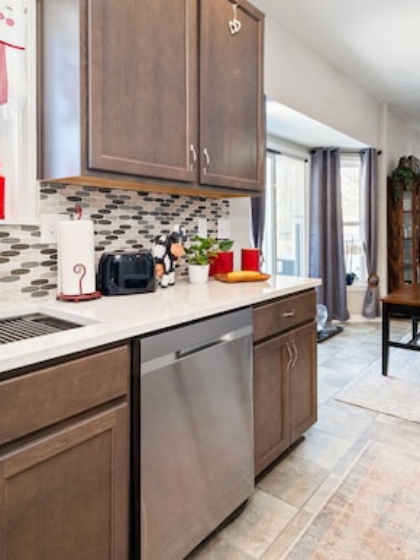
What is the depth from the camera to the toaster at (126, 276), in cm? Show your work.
Opposite edges: (96, 275), (155, 275)
True size across the line of sight: about 25.2 cm
Apparent size = 155 - 96 = 59 px
Focal length: about 400 px
Distance from the camera = focal length * true size / apparent size = 400 * 25.2 / 59 = 170.8 cm
